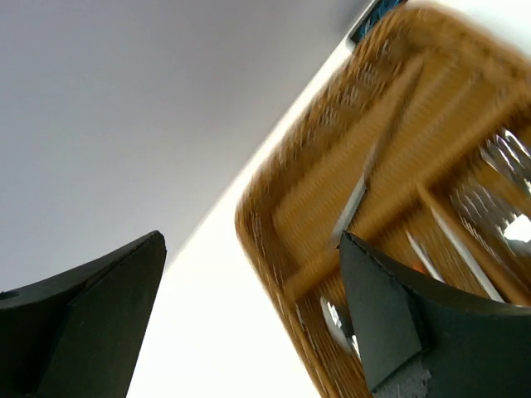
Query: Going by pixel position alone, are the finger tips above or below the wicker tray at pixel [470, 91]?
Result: below
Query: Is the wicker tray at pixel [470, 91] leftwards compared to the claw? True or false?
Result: false
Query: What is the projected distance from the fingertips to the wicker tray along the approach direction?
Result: 0.167 metres
